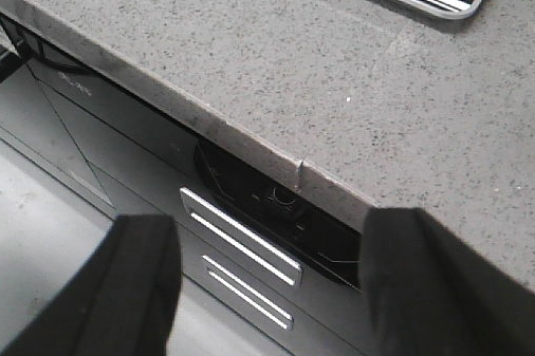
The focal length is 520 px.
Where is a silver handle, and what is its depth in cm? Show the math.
Pixel: (210, 216)
Edge pixels: (181, 197), (301, 278)
Size in pixels = sqrt((301 - 181)**2 + (278 - 197)**2) = 145 px
Real size ~ 18.0 cm
Depth = focal length * real size / size in pixels = 520 * 18.0 / 145 = 64.6 cm
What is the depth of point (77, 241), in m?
1.299
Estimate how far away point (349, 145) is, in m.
0.335
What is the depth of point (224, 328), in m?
1.153
